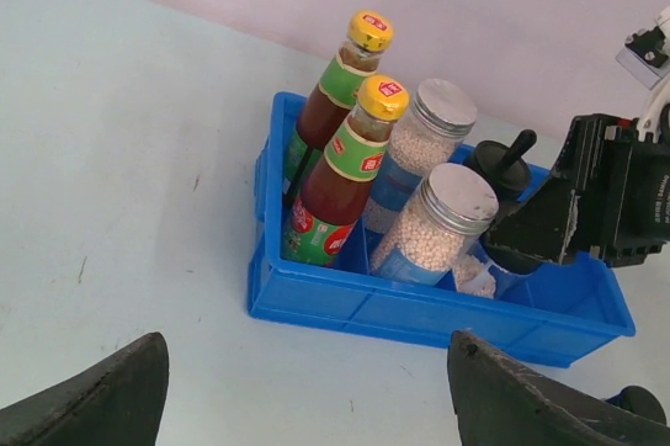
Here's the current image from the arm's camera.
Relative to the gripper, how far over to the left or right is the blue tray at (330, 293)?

For the blue tray at (330, 293): 1.6 centimeters right.

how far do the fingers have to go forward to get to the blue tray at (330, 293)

The blue tray at (330, 293) is 17.5 centimeters ahead.

